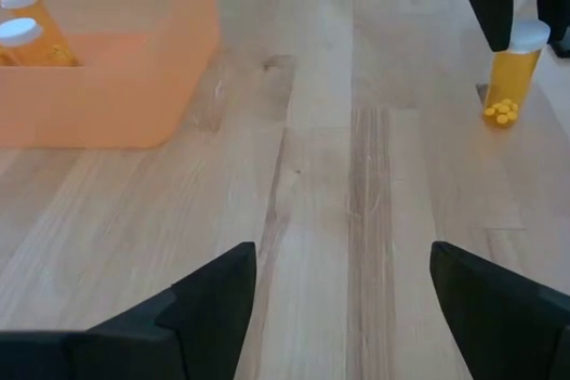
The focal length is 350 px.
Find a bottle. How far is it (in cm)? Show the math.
Position in the image: (516, 60)
Edges: (493, 64), (531, 78)
Span in pixels = √((531 − 493)² + (78 − 64)²) = 40 px
Real span ≈ 2.3 cm
Distance from the camera = focal length × real span / span in pixels = 350 × 2.3 / 40 = 20.1 cm
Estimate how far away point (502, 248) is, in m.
0.178
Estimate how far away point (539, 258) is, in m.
0.173
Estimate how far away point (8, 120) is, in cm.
22.9
